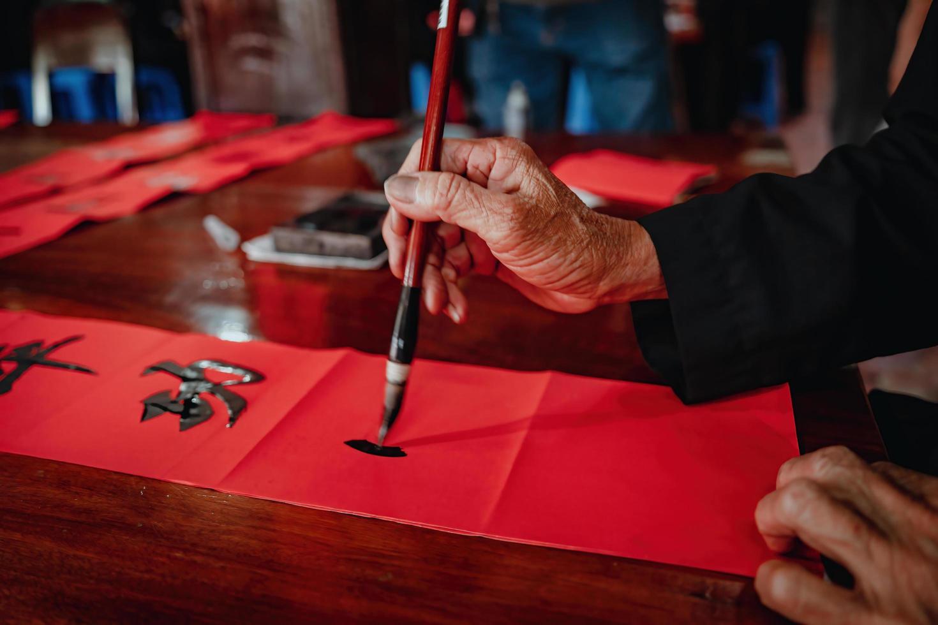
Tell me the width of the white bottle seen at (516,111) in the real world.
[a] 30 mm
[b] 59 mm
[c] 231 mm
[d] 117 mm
b
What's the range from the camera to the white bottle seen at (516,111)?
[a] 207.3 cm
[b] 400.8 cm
a
